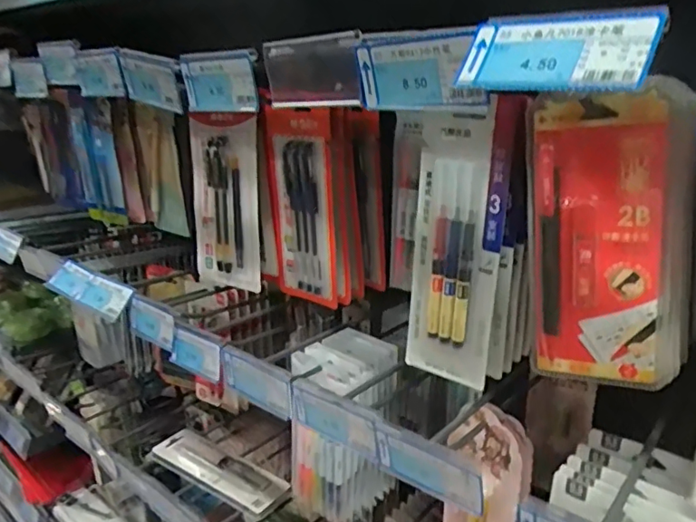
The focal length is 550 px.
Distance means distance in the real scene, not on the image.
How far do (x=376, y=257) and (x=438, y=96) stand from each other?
0.943 ft

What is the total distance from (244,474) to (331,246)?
35.4 centimetres

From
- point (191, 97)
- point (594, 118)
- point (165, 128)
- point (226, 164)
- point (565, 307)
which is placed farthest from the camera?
point (165, 128)

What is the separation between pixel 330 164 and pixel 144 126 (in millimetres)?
288

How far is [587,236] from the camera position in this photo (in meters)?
0.334

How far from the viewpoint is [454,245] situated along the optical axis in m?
0.388

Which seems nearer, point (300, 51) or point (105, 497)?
point (300, 51)

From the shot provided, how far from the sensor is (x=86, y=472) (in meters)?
1.293

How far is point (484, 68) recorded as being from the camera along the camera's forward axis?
0.267m

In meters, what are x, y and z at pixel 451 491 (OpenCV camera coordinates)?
(0.071, 0.157, 0.376)

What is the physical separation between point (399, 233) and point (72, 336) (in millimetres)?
810

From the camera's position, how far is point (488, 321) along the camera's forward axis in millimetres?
398

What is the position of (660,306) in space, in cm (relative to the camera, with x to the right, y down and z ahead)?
(19.0, 2.8, 33.5)

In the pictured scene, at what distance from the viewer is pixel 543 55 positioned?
25.2 cm

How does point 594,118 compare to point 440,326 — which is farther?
point 440,326

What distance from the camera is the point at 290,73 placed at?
0.396 meters

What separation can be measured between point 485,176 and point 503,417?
8.39 inches

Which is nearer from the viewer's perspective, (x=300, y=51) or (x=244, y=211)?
(x=300, y=51)

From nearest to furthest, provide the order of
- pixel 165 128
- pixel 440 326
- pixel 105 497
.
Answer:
pixel 440 326
pixel 165 128
pixel 105 497

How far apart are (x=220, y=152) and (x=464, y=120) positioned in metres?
0.288

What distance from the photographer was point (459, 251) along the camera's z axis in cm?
38.5

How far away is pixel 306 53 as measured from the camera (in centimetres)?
38.3

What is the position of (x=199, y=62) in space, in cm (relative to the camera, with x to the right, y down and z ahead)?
(-11.8, -15.9, 44.1)
